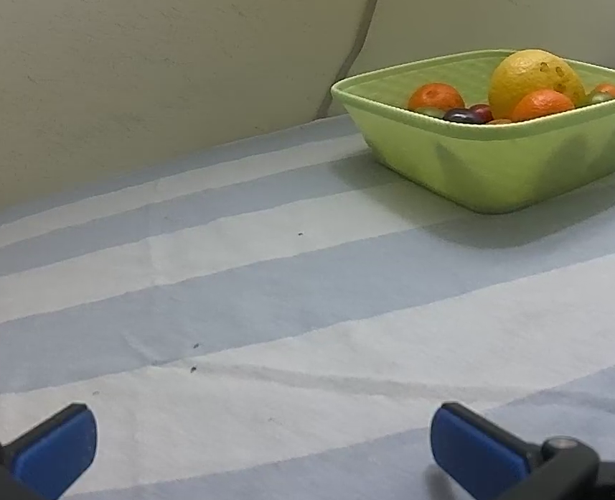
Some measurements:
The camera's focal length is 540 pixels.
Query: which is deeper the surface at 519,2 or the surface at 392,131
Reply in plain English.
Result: The surface at 519,2.
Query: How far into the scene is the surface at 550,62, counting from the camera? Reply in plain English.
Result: The camera is 30.3 centimeters from the surface at 550,62.
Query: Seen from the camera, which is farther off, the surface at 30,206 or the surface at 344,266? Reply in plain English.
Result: The surface at 30,206, I'd say.
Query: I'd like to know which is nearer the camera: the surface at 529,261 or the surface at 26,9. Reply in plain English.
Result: The surface at 529,261 is closer to the camera.
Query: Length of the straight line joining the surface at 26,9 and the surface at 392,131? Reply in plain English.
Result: I get 34.6 centimeters.
